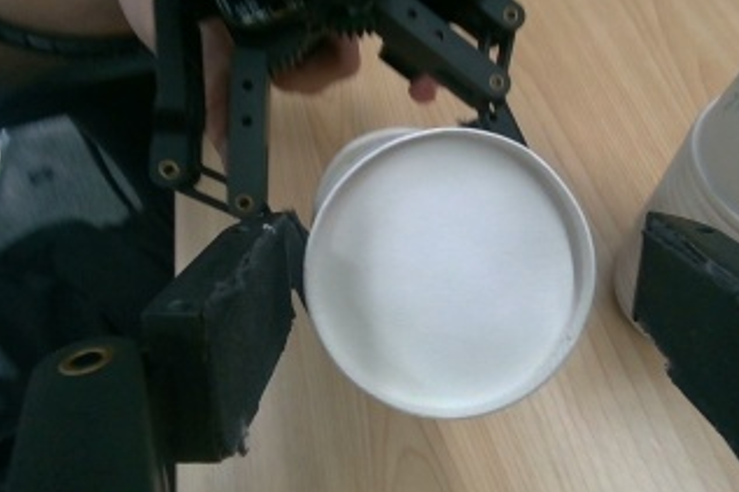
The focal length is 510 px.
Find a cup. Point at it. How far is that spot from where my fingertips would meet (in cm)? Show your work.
Where the fingertips would meet: at (458, 243), depth ≈ 11.2 cm
Cup: at (448, 276), depth ≈ 10.2 cm
Ahead = object depth - fingertip depth = 10.2 - 11.2 = -1.0 cm
Right of the fingertips ≈ -0.3 cm
Down from the fingertips ≈ 0.6 cm
Distance = sqrt(ahead^2 + right^2 + down^2) = sqrt((-1.0)^2 + (-0.3)^2 + 0.6^2) = 1.2 cm
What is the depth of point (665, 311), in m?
0.089
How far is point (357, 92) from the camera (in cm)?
33.0
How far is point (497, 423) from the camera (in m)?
0.219
